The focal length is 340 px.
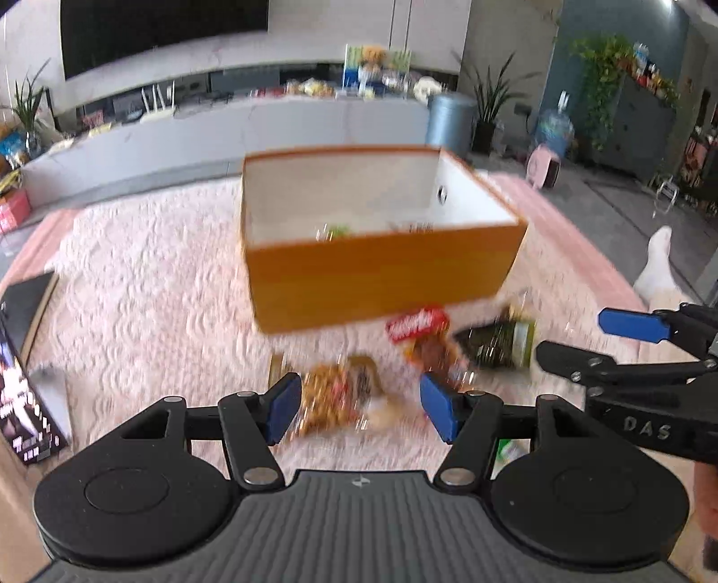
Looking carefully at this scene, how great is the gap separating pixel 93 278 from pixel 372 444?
0.426 m

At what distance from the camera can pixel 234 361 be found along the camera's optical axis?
0.305m

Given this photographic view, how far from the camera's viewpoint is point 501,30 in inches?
56.92

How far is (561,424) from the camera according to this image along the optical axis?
0.078m

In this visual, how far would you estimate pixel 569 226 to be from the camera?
56.9 cm

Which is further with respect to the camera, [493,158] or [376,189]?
[493,158]

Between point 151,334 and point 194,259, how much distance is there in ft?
0.419

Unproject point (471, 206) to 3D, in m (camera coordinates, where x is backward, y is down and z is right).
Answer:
(-0.412, -0.122, 0.146)

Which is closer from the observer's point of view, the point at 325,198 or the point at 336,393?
the point at 336,393

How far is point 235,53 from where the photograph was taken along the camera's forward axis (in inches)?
51.35

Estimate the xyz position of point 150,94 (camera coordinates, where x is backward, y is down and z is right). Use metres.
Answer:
(-1.265, -1.091, -1.116)

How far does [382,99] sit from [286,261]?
160.5 cm

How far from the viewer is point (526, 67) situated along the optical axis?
166.1cm

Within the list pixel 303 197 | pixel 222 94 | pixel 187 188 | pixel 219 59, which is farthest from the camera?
pixel 222 94

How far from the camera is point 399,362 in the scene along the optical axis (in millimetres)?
323

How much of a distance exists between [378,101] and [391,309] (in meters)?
1.544

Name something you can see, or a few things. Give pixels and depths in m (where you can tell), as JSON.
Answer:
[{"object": "dark board", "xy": [27, 314]}, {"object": "red-topped packet", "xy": [422, 340], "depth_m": 0.330}, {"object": "dark green packet", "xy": [498, 345], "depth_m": 0.310}, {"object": "open orange box", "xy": [382, 278], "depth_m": 0.310}]

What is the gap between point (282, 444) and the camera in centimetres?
25.2
